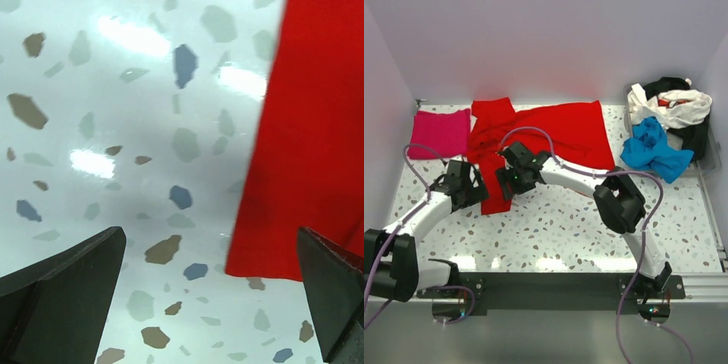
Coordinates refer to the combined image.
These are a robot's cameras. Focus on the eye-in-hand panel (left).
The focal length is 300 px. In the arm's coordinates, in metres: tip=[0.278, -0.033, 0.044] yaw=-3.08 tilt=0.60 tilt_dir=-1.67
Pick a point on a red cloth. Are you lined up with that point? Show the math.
Red cloth: at (357, 129)
Going straight down, the gripper lands at: (205, 210)
Error right in the image: about 0.091 m
Error up in the image: about 0.049 m
Image right, in the arm's axes = (cos(yaw), sin(yaw)) = (cos(-3.08), sin(-3.08)) = (-0.998, -0.062)
Image up, in the arm's axes = (-sin(yaw), cos(yaw)) = (0.062, -0.998)
Move = error right * image right + error up * image up = 0.091 * (-0.998, -0.062) + 0.049 * (0.062, -0.998) = (-0.088, -0.055) m
Target = tip + move = (0.278, -0.033) + (-0.088, -0.055) = (0.190, -0.088) m
Distance to move = sqrt((-0.088)^2 + (-0.055)^2) = 0.104 m
Lined up (within 0.02 m)? 0.104 >= 0.02, so no
